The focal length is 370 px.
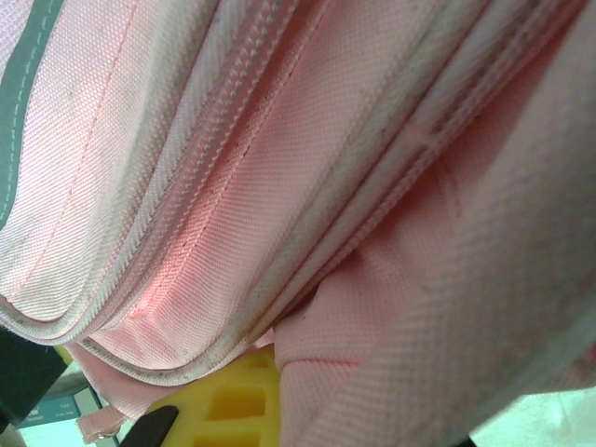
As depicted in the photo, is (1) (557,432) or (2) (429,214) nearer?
(2) (429,214)

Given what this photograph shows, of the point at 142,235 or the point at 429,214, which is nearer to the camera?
the point at 429,214

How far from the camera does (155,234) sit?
0.280ft

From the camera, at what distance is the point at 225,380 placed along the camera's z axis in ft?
0.24

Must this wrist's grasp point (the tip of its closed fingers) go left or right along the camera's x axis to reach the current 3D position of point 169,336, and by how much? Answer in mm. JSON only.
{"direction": "left", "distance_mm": 35}

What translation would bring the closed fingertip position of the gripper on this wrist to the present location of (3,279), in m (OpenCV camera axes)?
(-0.094, -0.019, 0.022)

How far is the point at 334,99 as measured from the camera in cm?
6.3

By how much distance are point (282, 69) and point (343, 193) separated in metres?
0.03

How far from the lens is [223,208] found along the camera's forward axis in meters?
0.08

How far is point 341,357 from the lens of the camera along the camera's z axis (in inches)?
2.47

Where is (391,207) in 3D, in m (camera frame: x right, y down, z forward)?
(0.017, -0.004, 0.067)

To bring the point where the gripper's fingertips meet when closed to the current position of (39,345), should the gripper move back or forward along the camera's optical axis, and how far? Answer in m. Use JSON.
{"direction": "forward", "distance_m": 0.092}

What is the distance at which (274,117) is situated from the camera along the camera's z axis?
0.07 meters

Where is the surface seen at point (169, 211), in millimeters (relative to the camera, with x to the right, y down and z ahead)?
(-29, -4, 83)

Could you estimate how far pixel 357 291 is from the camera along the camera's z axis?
0.07 meters

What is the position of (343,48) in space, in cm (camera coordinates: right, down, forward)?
(0.8, -3.0, 6.2)

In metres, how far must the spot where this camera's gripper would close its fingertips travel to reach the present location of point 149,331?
0.04

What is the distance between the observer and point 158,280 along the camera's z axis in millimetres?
94

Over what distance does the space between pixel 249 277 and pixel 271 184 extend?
20 mm

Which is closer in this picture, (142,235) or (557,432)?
(142,235)

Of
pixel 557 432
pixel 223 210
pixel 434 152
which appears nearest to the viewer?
pixel 434 152

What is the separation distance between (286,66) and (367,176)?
2.6 centimetres

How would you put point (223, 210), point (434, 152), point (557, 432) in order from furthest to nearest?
point (557, 432)
point (223, 210)
point (434, 152)

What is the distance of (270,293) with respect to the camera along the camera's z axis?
0.08 meters

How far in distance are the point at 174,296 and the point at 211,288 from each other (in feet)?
0.05

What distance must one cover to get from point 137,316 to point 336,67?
8.3cm

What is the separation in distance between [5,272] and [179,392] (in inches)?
3.40
